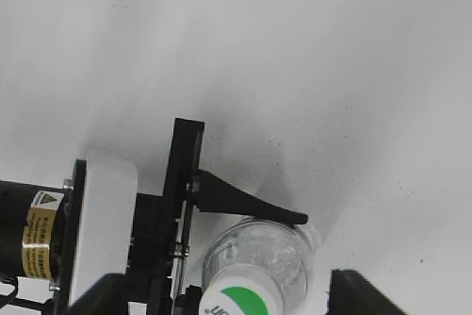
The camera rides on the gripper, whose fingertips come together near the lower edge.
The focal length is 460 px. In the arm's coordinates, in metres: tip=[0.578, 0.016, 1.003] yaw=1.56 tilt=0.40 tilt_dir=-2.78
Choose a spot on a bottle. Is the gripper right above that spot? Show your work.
Bottle: pixel (256, 275)
Where the gripper would land: (252, 264)
Gap right in the picture ≈ 0.002 m
Gap up in the picture ≈ -0.003 m
Picture right, in the arm's axes = (cos(yaw), sin(yaw)) = (cos(1.56), sin(1.56)) = (0.011, 1.000)
Picture up, in the arm's axes = (-sin(yaw), cos(yaw)) = (-1.000, 0.011)
Move = gap right × picture right + gap up × picture up = 0.002 × (0.011, 1.000) + (-0.003) × (-1.000, 0.011) = (0.003, 0.002) m
New position = tip + move = (0.578, 0.016) + (0.003, 0.002) = (0.581, 0.018) m
Length of the move = √(0.003² + 0.002²) = 0.004 m
Lined up (within 0.02 m)? 0.004 < 0.02, so yes
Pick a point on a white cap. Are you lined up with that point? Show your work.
White cap: pixel (242, 301)
Where the gripper would land: (252, 264)
Gap right in the picture ≈ -0.003 m
Gap up in the picture ≈ -0.012 m
Picture right, in the arm's axes = (cos(yaw), sin(yaw)) = (cos(1.56), sin(1.56)) = (0.011, 1.000)
Picture up, in the arm's axes = (-sin(yaw), cos(yaw)) = (-1.000, 0.011)
Move = gap right × picture right + gap up × picture up = -0.003 × (0.011, 1.000) + (-0.012) × (-1.000, 0.011) = (0.012, -0.003) m
New position = tip + move = (0.578, 0.016) + (0.012, -0.003) = (0.590, 0.013) m
Length of the move = √(0.012² + (-0.003)²) = 0.012 m
Lined up (within 0.02 m)? 0.012 < 0.02, so yes
